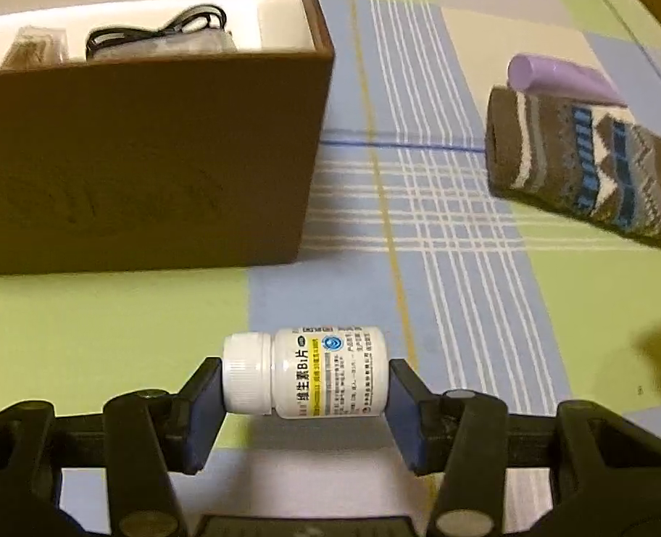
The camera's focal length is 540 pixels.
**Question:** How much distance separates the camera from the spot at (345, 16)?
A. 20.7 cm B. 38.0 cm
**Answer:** B

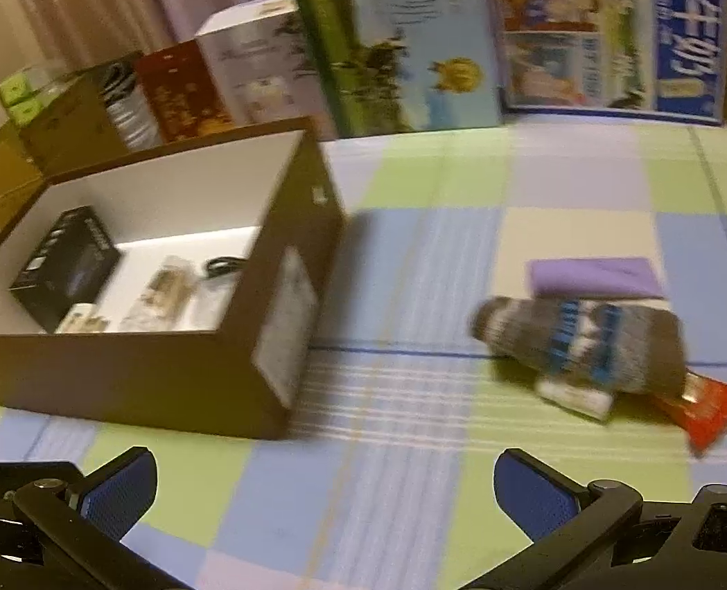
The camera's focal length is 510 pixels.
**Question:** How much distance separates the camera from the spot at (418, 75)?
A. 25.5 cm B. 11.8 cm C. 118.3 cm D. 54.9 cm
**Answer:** D

